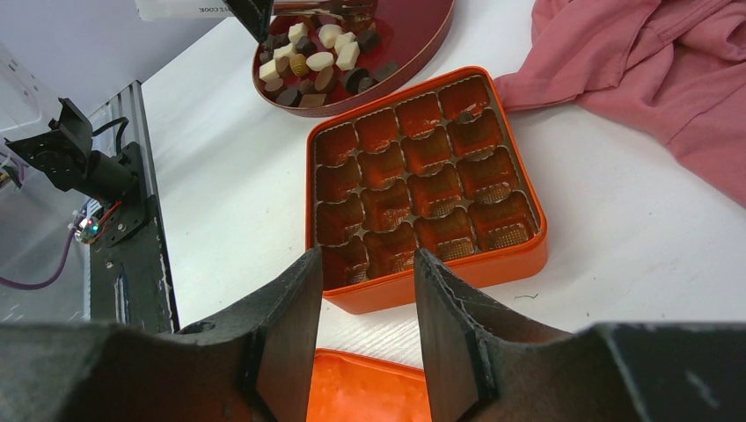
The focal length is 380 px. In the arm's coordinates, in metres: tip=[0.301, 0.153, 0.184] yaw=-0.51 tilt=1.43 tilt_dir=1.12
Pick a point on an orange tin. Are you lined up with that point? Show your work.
Orange tin: at (418, 182)
Going straight down, the gripper lands at: (453, 342)
Offset right in the image ≈ -0.011 m
Offset up in the image ≈ 0.132 m
Image right, in the arm's axes = (cos(yaw), sin(yaw)) = (cos(-0.51), sin(-0.51)) = (0.873, -0.488)
Image up, in the arm's axes = (-sin(yaw), cos(yaw)) = (0.488, 0.873)
Move = offset right * image right + offset up * image up = -0.011 * (0.873, -0.488) + 0.132 * (0.488, 0.873) = (0.055, 0.121) m
New position = tip + move = (0.301, 0.153) + (0.055, 0.121) = (0.356, 0.274) m
Distance to move = sqrt(0.055^2 + 0.121^2) = 0.133 m
Lined up (within 0.02 m)? 0.133 >= 0.02, so no
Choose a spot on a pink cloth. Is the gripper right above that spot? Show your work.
Pink cloth: at (640, 57)
Going straight down, the gripper lands at: (453, 342)
Offset right in the image ≈ 0.187 m
Offset up in the image ≈ 0.212 m
Image right, in the arm's axes = (cos(yaw), sin(yaw)) = (cos(-0.51), sin(-0.51)) = (0.873, -0.488)
Image up, in the arm's axes = (-sin(yaw), cos(yaw)) = (0.488, 0.873)
Move = offset right * image right + offset up * image up = 0.187 * (0.873, -0.488) + 0.212 * (0.488, 0.873) = (0.267, 0.094) m
New position = tip + move = (0.301, 0.153) + (0.267, 0.094) = (0.568, 0.247) m
Distance to move = sqrt(0.267^2 + 0.094^2) = 0.283 m
Lined up (within 0.02 m)? 0.283 >= 0.02, so no
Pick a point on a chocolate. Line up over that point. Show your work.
Chocolate: at (288, 98)
Going straight down, the gripper lands at: (453, 342)
Offset right in the image ≈ -0.175 m
Offset up in the image ≈ 0.312 m
Image right, in the arm's axes = (cos(yaw), sin(yaw)) = (cos(-0.51), sin(-0.51)) = (0.873, -0.488)
Image up, in the arm's axes = (-sin(yaw), cos(yaw)) = (0.488, 0.873)
Move = offset right * image right + offset up * image up = -0.175 * (0.873, -0.488) + 0.312 * (0.488, 0.873) = (-0.001, 0.358) m
New position = tip + move = (0.301, 0.153) + (-0.001, 0.358) = (0.300, 0.511) m
Distance to move = sqrt((-0.001)^2 + 0.358^2) = 0.358 m
Lined up before the move (within 0.02 m)? 0.358 >= 0.02, so no
